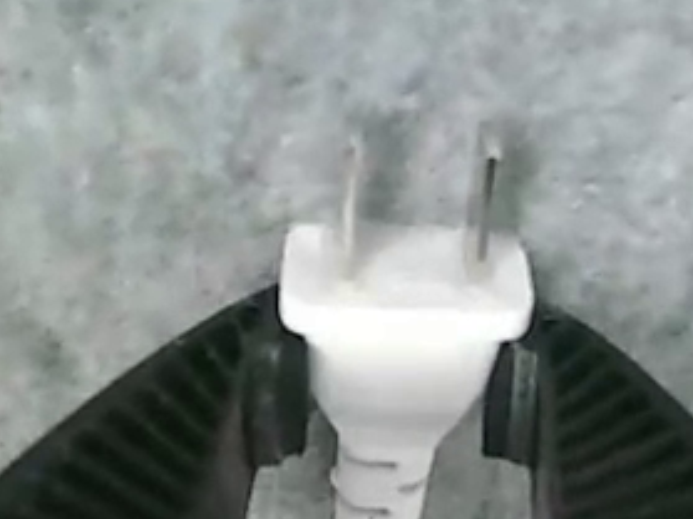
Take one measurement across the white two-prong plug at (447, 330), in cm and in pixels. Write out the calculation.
Real size ~ 2.2 cm
Endpoints: (312, 365), (531, 310)
Size in pixels = sqrt((531 - 312)**2 + (365 - 310)**2) = 226 px
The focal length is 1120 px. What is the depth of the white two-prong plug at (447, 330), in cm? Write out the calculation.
Depth = focal length * real size / size in pixels = 1120 * 2.2 / 226 = 10.9 cm
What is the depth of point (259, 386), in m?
0.11
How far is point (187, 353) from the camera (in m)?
0.11
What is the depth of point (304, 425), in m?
0.11
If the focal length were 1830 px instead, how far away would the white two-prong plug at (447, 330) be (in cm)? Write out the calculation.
Depth = focal length * real size / size in pixels = 1830 * 2.2 / 226 = 17.8 cm
